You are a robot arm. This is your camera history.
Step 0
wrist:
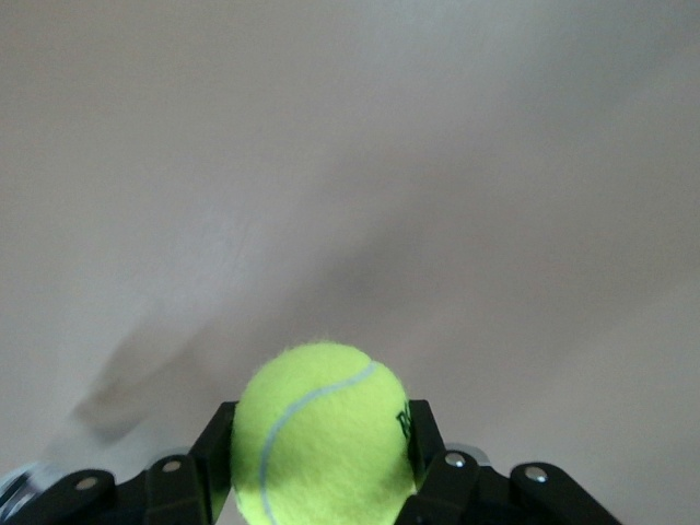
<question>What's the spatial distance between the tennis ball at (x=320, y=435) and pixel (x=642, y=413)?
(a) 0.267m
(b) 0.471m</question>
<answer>(b)</answer>
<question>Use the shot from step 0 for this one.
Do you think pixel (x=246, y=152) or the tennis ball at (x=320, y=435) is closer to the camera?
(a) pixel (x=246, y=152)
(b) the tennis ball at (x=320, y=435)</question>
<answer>(b)</answer>
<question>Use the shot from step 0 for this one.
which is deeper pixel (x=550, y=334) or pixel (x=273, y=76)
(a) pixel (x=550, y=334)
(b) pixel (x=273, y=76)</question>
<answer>(a)</answer>
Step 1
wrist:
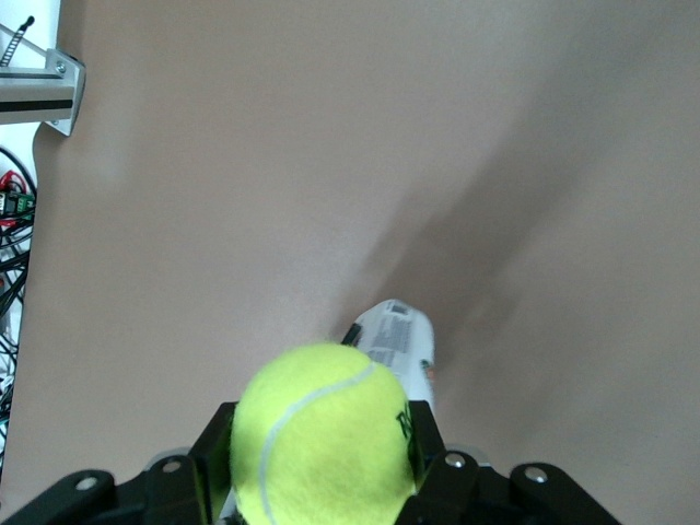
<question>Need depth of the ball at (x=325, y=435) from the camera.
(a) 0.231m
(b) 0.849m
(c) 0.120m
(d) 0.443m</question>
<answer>(c)</answer>
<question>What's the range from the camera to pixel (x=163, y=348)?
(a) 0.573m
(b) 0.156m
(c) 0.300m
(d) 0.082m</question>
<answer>(a)</answer>
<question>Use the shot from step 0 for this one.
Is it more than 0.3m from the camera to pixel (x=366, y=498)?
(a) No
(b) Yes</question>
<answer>(a)</answer>
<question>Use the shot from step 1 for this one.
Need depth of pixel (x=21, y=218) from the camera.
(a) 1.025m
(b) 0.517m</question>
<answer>(b)</answer>
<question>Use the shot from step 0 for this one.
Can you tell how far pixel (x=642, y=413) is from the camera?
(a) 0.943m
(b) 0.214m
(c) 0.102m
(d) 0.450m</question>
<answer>(d)</answer>
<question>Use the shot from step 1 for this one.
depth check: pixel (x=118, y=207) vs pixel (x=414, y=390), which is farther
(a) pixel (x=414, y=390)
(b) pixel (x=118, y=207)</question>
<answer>(b)</answer>
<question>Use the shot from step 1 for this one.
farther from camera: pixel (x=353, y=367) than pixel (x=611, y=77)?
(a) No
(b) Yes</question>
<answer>(a)</answer>
